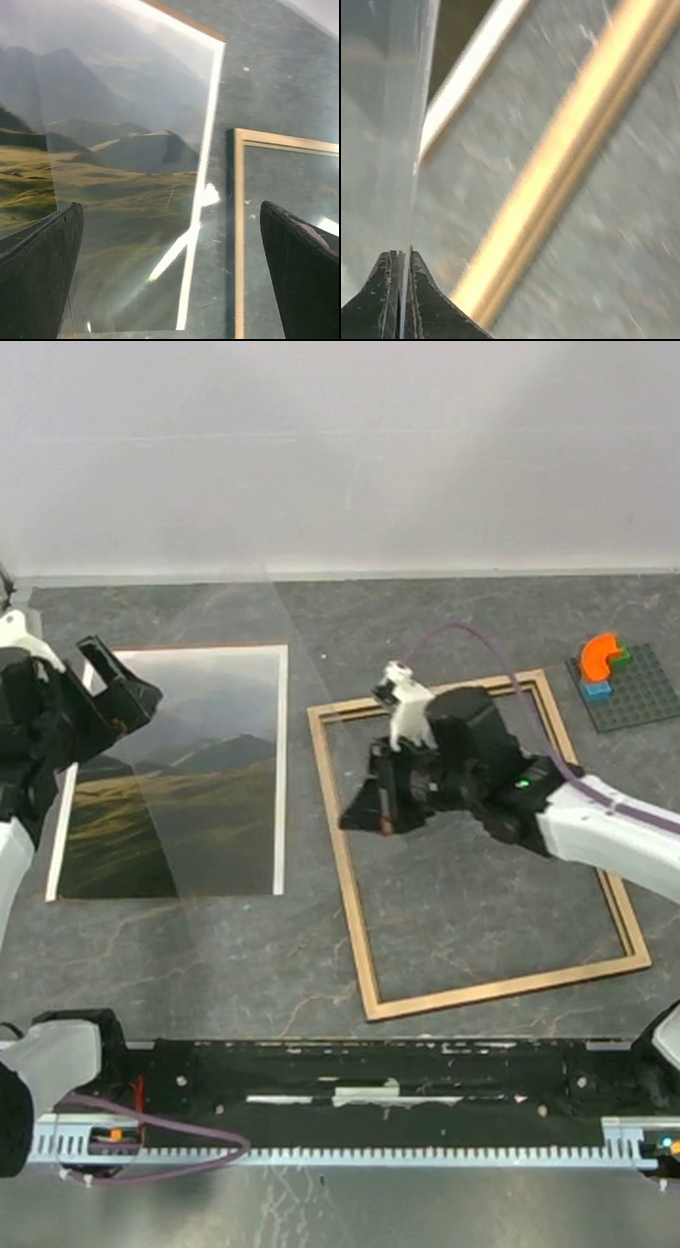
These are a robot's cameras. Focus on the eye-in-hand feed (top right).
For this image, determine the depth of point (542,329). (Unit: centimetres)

25.8 cm

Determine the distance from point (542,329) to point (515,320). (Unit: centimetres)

1.5 cm

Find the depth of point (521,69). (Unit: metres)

0.268 m

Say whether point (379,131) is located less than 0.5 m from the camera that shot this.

Yep

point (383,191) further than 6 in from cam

Yep

